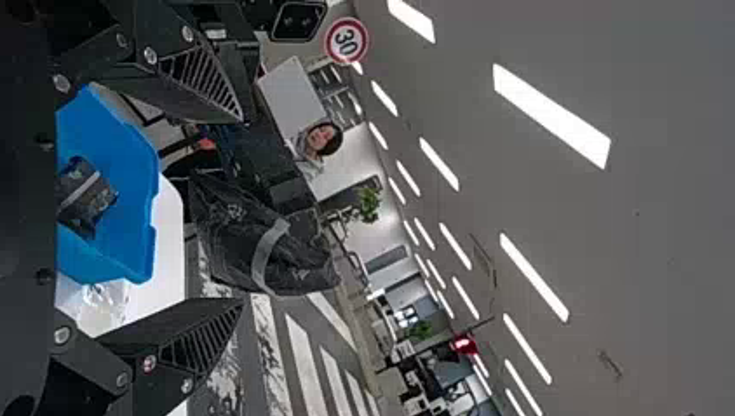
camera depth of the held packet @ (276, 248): 0.2 meters
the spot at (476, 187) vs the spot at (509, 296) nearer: The spot at (476, 187)
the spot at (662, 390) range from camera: 3.1 meters
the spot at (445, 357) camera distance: 6.6 meters
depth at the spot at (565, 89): 2.6 meters
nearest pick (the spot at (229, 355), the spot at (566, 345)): The spot at (229, 355)
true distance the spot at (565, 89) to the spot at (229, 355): 2.9 meters
